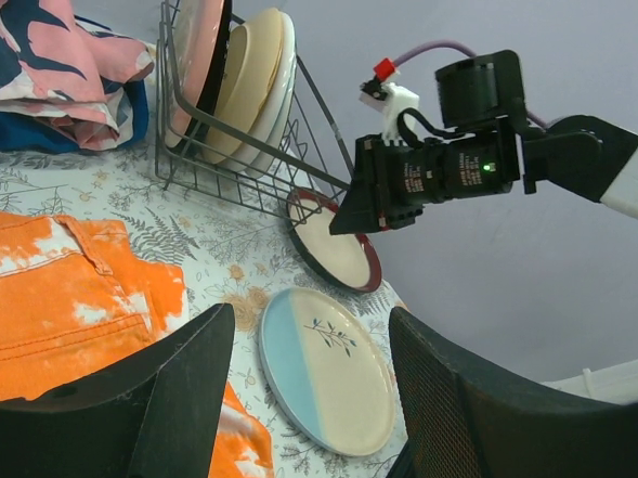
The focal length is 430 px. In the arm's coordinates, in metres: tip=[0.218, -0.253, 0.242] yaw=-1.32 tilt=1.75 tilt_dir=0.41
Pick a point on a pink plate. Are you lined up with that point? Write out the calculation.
Pink plate: at (196, 29)
Going straight down, the gripper lands: below the image
Offset right in the image ≈ -0.114 m
Offset up in the image ≈ 0.358 m
Image right, in the arm's axes = (cos(yaw), sin(yaw)) = (cos(-1.32), sin(-1.32)) = (0.248, -0.969)
Image up, in the arm's axes = (-sin(yaw), cos(yaw)) = (0.969, 0.248)
Move = offset right × image right + offset up × image up = -0.114 × (0.248, -0.969) + 0.358 × (0.969, 0.248) = (0.319, 0.199) m
New position = tip + move = (0.218, -0.253) + (0.319, 0.199) = (0.537, -0.054) m
Length of the move = √(0.319² + 0.199²) = 0.376 m
Lined up (within 0.02 m)? 0.376 ≥ 0.02, so no
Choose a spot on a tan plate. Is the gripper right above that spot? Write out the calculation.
Tan plate: at (254, 53)
Going straight down, the gripper lands: below the image
Offset right in the image ≈ -0.057 m
Offset up in the image ≈ 0.408 m
Image right, in the arm's axes = (cos(yaw), sin(yaw)) = (cos(-1.32), sin(-1.32)) = (0.248, -0.969)
Image up, in the arm's axes = (-sin(yaw), cos(yaw)) = (0.969, 0.248)
Move = offset right × image right + offset up × image up = -0.057 × (0.248, -0.969) + 0.408 × (0.969, 0.248) = (0.381, 0.156) m
New position = tip + move = (0.218, -0.253) + (0.381, 0.156) = (0.599, -0.097) m
Length of the move = √(0.381² + 0.156²) = 0.412 m
Lined up (within 0.02 m)? 0.412 ≥ 0.02, so no
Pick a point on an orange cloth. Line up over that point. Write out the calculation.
Orange cloth: at (66, 302)
Going straight down, the gripper lands: below the image
Offset right in the image ≈ -0.065 m
Offset up in the image ≈ 0.103 m
Image right, in the arm's axes = (cos(yaw), sin(yaw)) = (cos(-1.32), sin(-1.32)) = (0.248, -0.969)
Image up, in the arm's axes = (-sin(yaw), cos(yaw)) = (0.969, 0.248)
Move = offset right × image right + offset up × image up = -0.065 × (0.248, -0.969) + 0.103 × (0.969, 0.248) = (0.084, 0.089) m
New position = tip + move = (0.218, -0.253) + (0.084, 0.089) = (0.302, -0.164) m
Length of the move = √(0.084² + 0.089²) = 0.122 m
Lined up already (within 0.02 m)? 0.122 ≥ 0.02, so no
